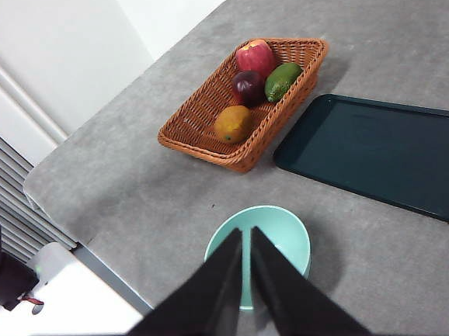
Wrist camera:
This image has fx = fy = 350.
(1) In this image, how far are the gripper's fingertips from the orange fruit (centimeters)? Tell me briefly.
Solution: That's about 42.9cm.
(2) how far left-right is the dark flat tray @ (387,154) relative to the hand
[centimeters] Tell me briefly.
Solution: 18.8cm right, roughly.
(3) Tool tip moves 14cm along its heading. Still short of the dark flat tray afterwards?
Solution: yes
